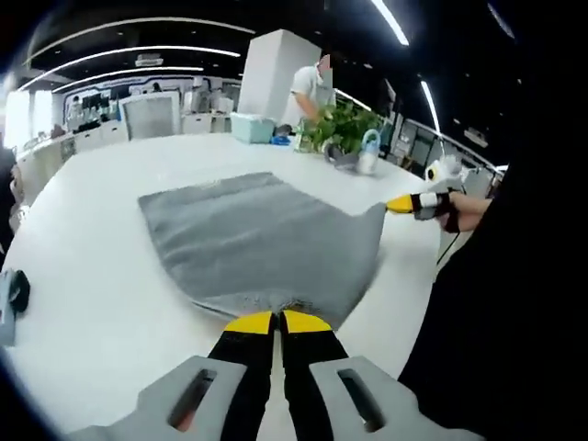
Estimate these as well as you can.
Operator: Tell me how far into the scene the spot at pixel x=188, y=117 sits, measured from the camera. Roughly is fine. Use a full sentence.
Robot: The depth of the spot at pixel x=188, y=117 is 2062 millimetres.
Operator: Tell me how far into the scene the spot at pixel x=283, y=193 sits, measured from the camera. Roughly is fine. Use a full sentence.
Robot: The depth of the spot at pixel x=283, y=193 is 429 millimetres.
Operator: Tell me how far into the scene the towel at x=248, y=241 sits, measured from the camera. Roughly is fine. Use a full sentence.
Robot: The depth of the towel at x=248, y=241 is 267 millimetres.
Operator: Tell me how far into the scene the spot at pixel x=186, y=209 sits, measured from the camera. Roughly is fine. Use a full sentence.
Robot: The depth of the spot at pixel x=186, y=209 is 304 millimetres.
Operator: Tell me how far into the scene the spot at pixel x=391, y=102 sits, measured from the camera. Roughly is fine. Use a full sentence.
Robot: The depth of the spot at pixel x=391, y=102 is 1629 millimetres.
Operator: Tell me how far into the scene the spot at pixel x=163, y=127 sits, measured from the camera. Roughly is fine. Use a full sentence.
Robot: The depth of the spot at pixel x=163, y=127 is 909 millimetres.
Operator: Any idea how far the towel at x=248, y=241 is from the spot at pixel x=163, y=127? Roughly is fine. Use a full sentence.
Robot: Going straight from the towel at x=248, y=241 to the spot at pixel x=163, y=127 covers 1119 millimetres.
